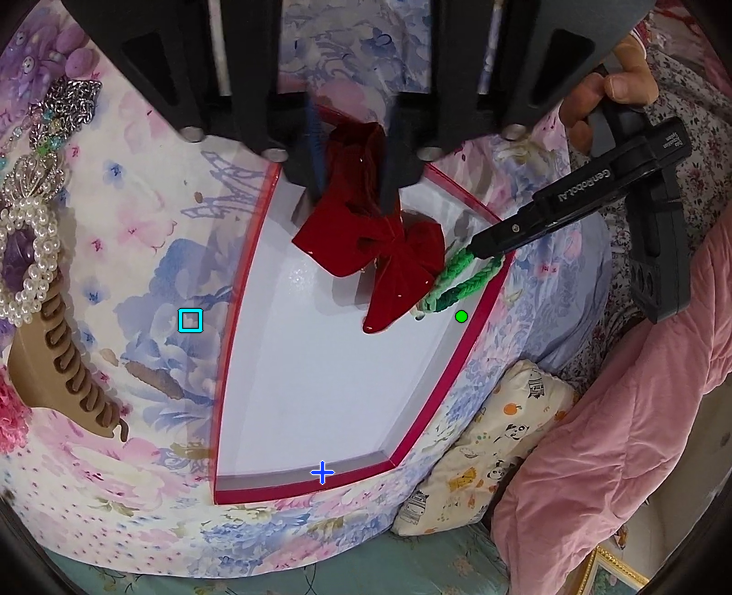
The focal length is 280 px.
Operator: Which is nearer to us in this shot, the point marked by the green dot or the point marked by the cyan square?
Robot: point marked by the cyan square
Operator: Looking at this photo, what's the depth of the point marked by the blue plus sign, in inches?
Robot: 9
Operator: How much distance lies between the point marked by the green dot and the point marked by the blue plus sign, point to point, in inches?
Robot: 8
